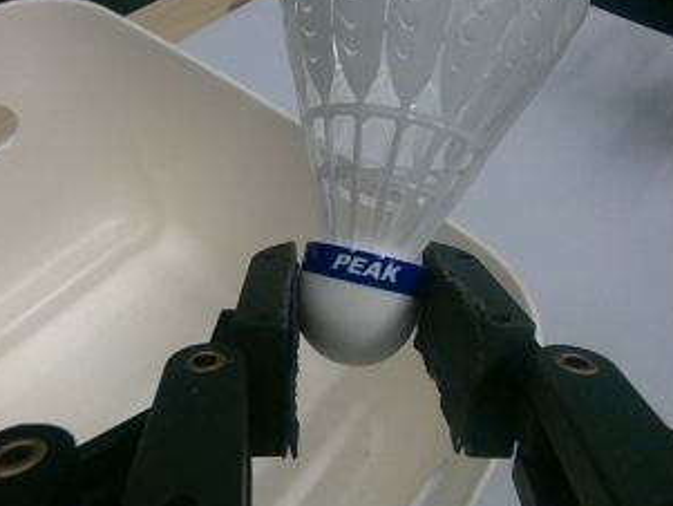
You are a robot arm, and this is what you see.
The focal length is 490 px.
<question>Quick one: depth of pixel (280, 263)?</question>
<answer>Looks like 9.6 cm.</answer>
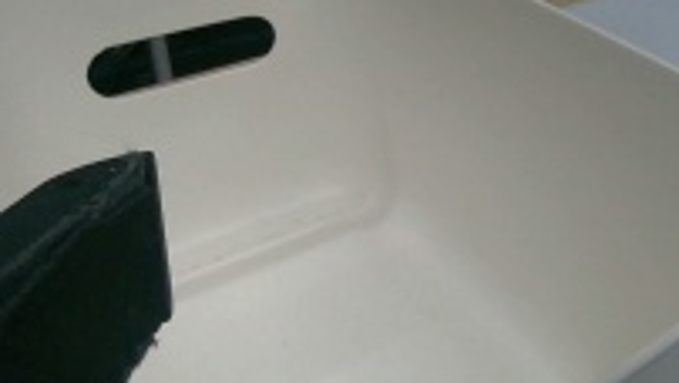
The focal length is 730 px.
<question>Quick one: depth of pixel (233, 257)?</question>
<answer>Looks like 37.0 cm.</answer>
